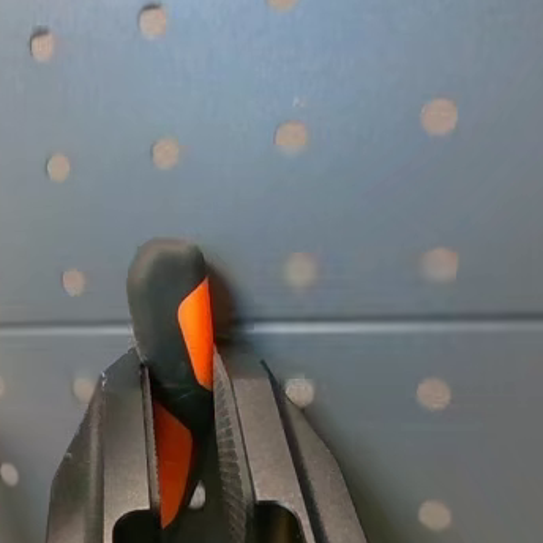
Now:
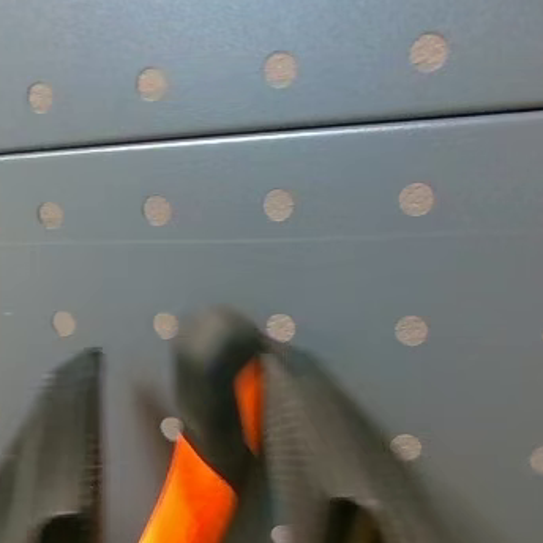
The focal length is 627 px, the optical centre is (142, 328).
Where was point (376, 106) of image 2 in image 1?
[391, 308]
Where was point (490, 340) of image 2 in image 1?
[512, 530]
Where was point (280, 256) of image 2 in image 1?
hidden
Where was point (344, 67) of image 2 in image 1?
[360, 271]
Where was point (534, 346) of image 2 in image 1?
out of view
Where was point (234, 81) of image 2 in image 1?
[255, 277]
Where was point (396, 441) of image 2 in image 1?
out of view
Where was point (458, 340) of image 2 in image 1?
[480, 528]
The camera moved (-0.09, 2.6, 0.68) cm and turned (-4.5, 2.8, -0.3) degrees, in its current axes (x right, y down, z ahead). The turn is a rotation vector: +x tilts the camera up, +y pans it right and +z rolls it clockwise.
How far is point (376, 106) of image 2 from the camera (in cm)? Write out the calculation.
Same point in image 1: (391, 308)
Lens distortion: small
Without the rotation = (391, 308) rotated by (4.5, -2.8, 0.3) degrees = (358, 260)
Disparity in y = 260 − 106 = 154 px
Pixels from centre = 260 − 328 = -68 px
Depth = (focal length × move down − pixels from centre × move ahead) ÷ disparity = (627 × 2.6 − (-68) × 0.68) ÷ 154 = (1630.2 − (-46.24)) ÷ 154 = 1676.44 ÷ 154 = 10.9 cm
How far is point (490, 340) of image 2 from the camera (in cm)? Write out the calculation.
Same point in image 1: (512, 530)
Lens distortion: small
Without the rotation = (512, 530) rotated by (4.5, -2.8, 0.3) degrees = (464, 474)
Disparity in y = 474 − 340 = 134 px
Pixels from centre = 474 − 328 = 146 px
Depth = (focal length × move down − pixels from centre × move ahead) ÷ disparity = (627 × 2.6 − 146 × 0.68) ÷ 134 = (1630.2 − 99.28) ÷ 134 = 1530.92 ÷ 134 = 11.4 cm
